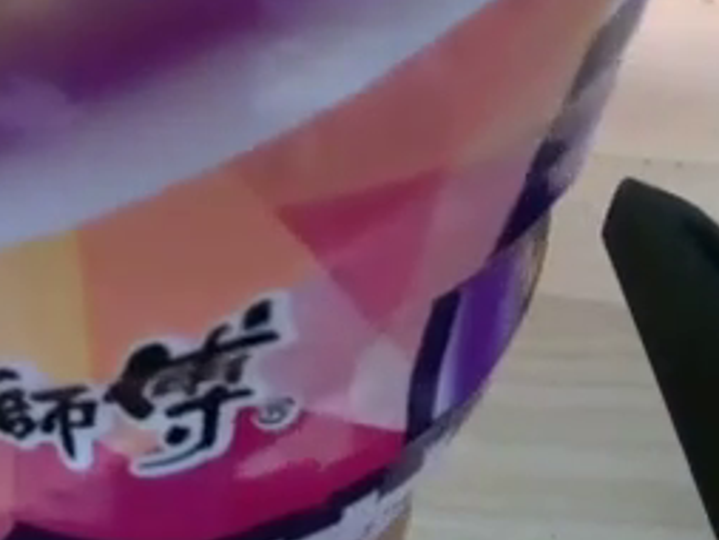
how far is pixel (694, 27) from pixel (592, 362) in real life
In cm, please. Measured point to point, pixel (592, 362) and pixel (694, 27) are 19.2 centimeters apart.
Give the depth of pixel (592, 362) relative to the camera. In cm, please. Pixel (592, 362) appears at a camera distance of 25.5 centimeters.
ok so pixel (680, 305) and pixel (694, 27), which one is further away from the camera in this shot When pixel (680, 305) and pixel (694, 27) are compared by camera distance, the farther is pixel (694, 27).
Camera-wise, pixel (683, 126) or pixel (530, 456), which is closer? Between pixel (530, 456) and pixel (683, 126), the nearer to the camera turns out to be pixel (530, 456).
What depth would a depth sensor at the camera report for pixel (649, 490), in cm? Measured from the camera, pixel (649, 490) is 22.8 centimeters away.
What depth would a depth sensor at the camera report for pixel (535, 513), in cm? The depth of pixel (535, 513) is 22.0 centimeters.
